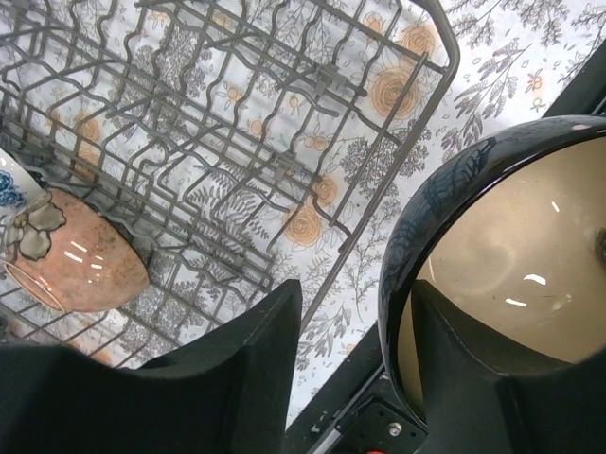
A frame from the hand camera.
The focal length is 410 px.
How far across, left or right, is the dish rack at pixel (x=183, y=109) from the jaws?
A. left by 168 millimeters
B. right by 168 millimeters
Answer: A.
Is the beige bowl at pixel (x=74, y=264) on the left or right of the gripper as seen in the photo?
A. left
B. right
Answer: A.
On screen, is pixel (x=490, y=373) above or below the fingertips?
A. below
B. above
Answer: A.
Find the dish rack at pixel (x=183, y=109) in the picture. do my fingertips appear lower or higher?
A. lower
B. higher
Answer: A.
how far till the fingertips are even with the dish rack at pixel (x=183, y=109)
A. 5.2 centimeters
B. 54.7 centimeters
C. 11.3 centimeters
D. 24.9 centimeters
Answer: D.
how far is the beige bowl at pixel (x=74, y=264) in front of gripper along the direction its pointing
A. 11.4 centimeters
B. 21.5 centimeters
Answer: A.
